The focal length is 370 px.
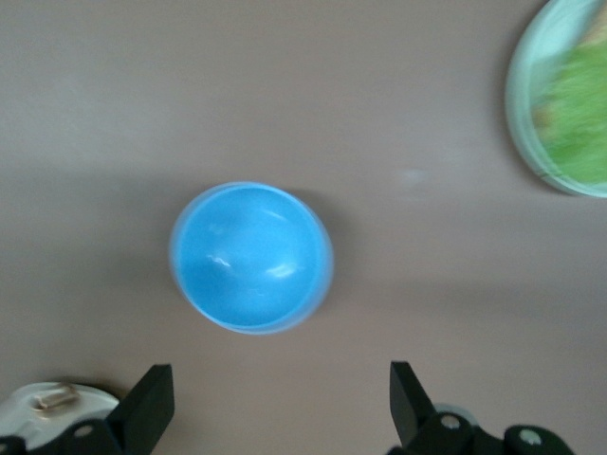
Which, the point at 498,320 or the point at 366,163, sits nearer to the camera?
the point at 366,163

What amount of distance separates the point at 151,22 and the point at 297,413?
16.71 inches

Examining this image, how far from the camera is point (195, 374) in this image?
40.2 cm

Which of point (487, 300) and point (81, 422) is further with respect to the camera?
point (487, 300)

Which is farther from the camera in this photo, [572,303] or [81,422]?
[572,303]

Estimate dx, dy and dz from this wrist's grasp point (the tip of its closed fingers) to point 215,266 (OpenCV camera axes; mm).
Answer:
(-78, -28, 195)

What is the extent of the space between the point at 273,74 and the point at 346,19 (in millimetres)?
82

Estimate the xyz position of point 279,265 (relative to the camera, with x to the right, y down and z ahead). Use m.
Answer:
(-0.027, 0.034, 0.370)

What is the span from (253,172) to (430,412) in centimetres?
28.7

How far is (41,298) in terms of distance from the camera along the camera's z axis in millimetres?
387

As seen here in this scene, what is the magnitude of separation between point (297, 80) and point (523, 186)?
0.242m

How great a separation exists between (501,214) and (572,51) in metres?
0.150

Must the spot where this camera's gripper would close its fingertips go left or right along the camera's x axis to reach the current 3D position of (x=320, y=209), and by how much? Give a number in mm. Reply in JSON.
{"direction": "right", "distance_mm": 24}

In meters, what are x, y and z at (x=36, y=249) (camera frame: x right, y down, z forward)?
(-0.280, 0.019, 0.378)

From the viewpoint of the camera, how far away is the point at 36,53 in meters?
0.342

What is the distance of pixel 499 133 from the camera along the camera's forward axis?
34.8 cm

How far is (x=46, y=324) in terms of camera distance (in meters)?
0.393

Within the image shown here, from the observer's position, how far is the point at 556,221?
0.363 metres

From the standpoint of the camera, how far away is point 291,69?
1.120 ft

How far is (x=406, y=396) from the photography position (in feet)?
0.398

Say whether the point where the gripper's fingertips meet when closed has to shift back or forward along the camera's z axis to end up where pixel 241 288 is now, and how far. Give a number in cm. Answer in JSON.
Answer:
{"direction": "forward", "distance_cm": 20.5}

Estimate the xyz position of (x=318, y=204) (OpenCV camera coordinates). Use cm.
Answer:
(1.2, -2.7, 36.5)

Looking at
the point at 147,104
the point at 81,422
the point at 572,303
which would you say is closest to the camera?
the point at 81,422

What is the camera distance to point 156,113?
0.351m

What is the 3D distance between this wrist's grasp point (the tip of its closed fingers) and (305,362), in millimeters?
246

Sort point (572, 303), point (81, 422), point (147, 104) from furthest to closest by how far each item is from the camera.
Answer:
point (572, 303), point (147, 104), point (81, 422)

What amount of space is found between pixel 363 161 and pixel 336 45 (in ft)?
0.360
